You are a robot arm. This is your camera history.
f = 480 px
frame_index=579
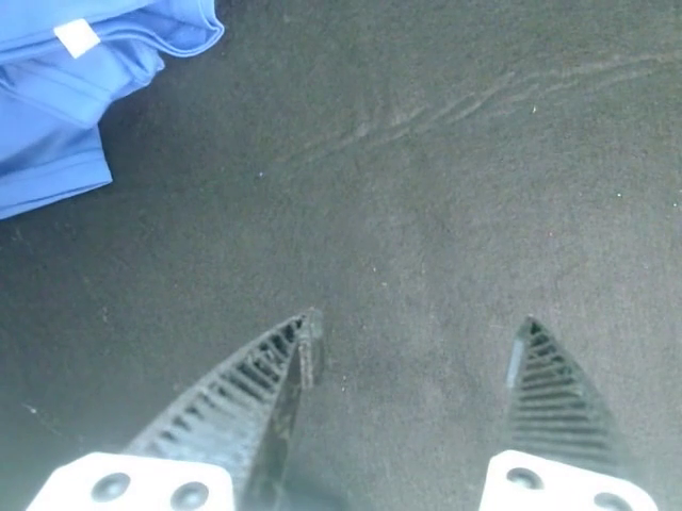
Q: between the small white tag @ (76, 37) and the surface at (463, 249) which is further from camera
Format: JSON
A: {"estimate": "surface at (463, 249)"}
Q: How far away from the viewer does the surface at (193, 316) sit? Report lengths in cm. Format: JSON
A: {"estimate_cm": 26.4}
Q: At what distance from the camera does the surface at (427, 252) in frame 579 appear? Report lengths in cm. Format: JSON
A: {"estimate_cm": 25.8}
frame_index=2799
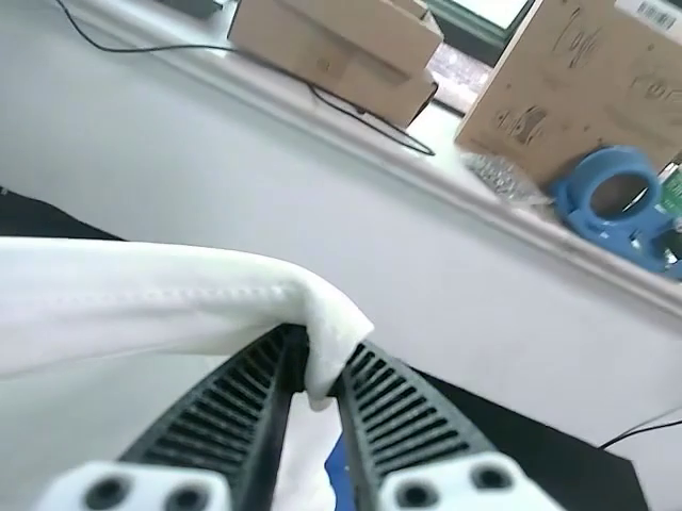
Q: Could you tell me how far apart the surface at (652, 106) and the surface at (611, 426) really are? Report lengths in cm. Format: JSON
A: {"estimate_cm": 44.4}
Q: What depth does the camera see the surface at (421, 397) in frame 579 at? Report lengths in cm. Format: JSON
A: {"estimate_cm": 26.8}
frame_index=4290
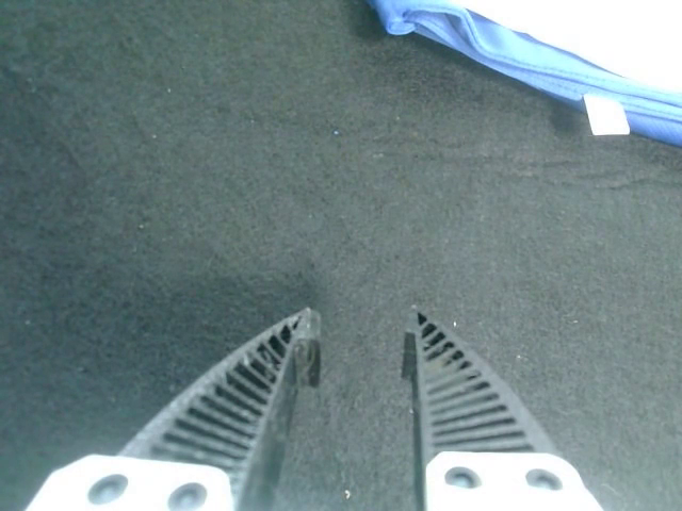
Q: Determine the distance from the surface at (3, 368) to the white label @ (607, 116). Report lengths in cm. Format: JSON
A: {"estimate_cm": 24.2}
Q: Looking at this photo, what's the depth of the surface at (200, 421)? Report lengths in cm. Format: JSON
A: {"estimate_cm": 8.9}
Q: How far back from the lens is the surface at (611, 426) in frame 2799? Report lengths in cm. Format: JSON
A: {"estimate_cm": 69.9}
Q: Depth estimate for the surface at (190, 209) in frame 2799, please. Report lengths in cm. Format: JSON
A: {"estimate_cm": 58.5}
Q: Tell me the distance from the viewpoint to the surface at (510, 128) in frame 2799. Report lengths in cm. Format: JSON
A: {"estimate_cm": 59.1}
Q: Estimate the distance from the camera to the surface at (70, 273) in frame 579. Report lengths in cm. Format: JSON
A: {"estimate_cm": 26.2}
